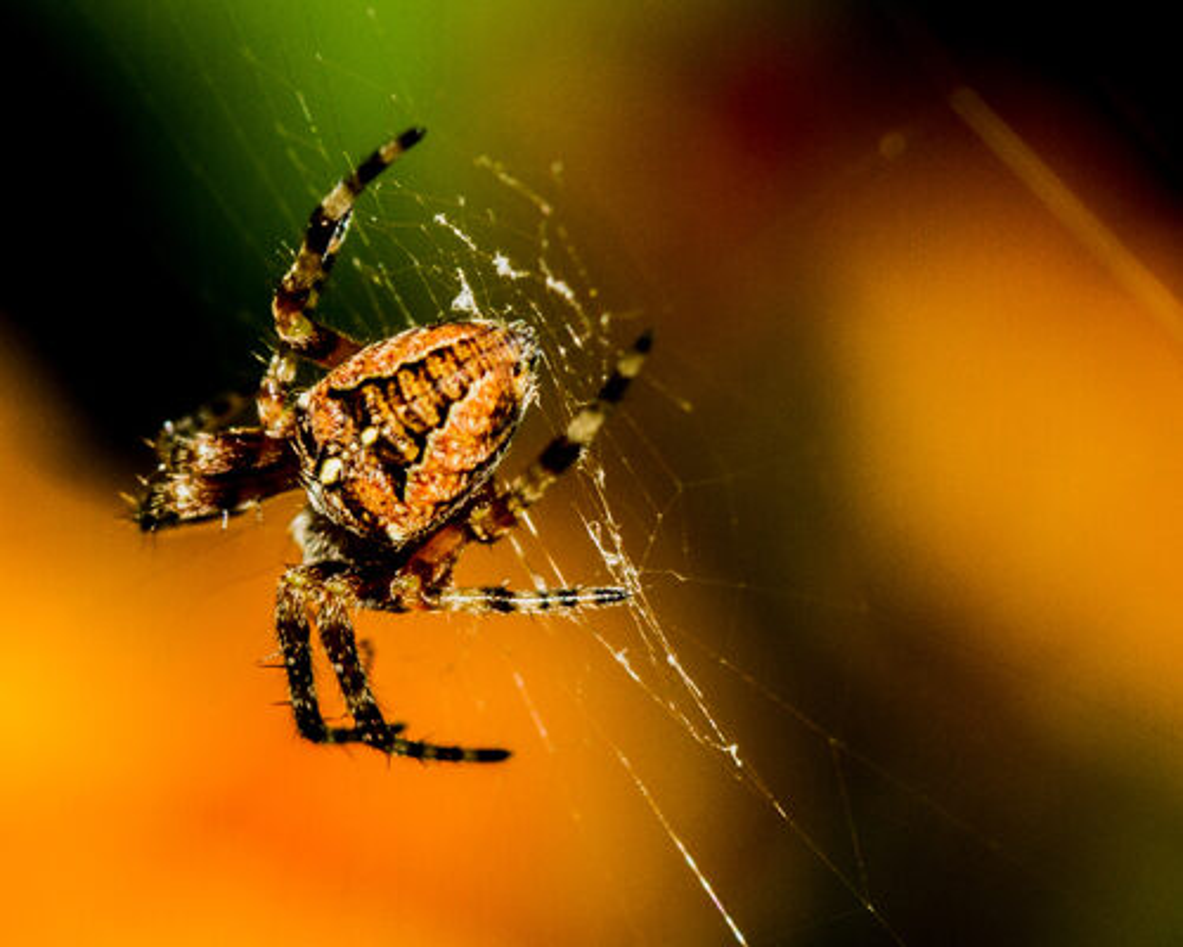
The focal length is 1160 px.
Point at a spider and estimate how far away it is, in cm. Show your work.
Location: (375, 474)
Endpoints: (360, 739), (403, 133)
Span in pixels = sqrt((403 - 360)^2 + (739 - 133)^2) = 608 px
Real span ≈ 2.6 cm
Depth = focal length * real span / span in pixels = 1160 * 2.6 / 608 = 5.0 cm
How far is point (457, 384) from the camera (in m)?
0.045
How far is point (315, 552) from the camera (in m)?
0.056
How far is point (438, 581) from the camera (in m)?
0.053
